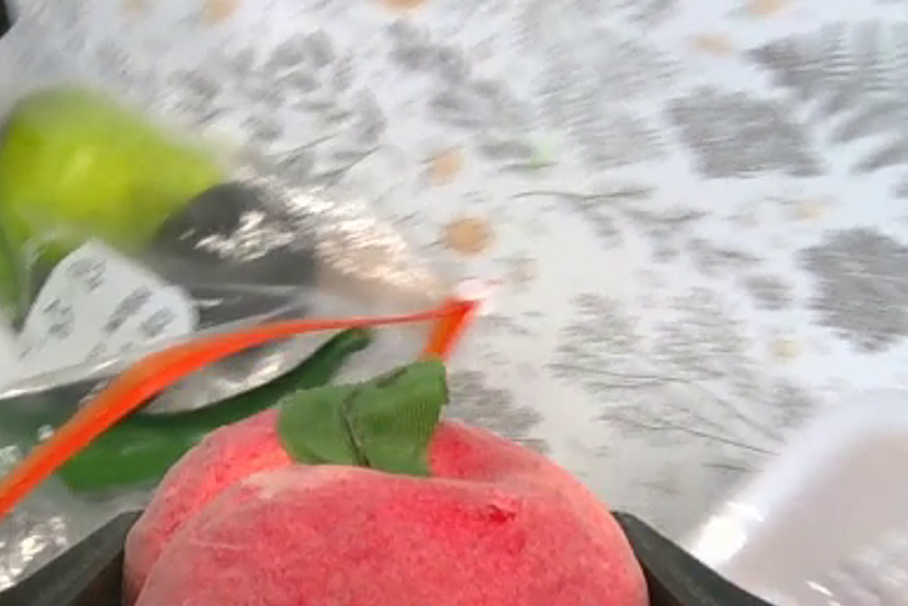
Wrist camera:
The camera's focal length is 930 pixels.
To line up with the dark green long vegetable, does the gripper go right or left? Left
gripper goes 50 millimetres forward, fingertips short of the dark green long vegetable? Yes
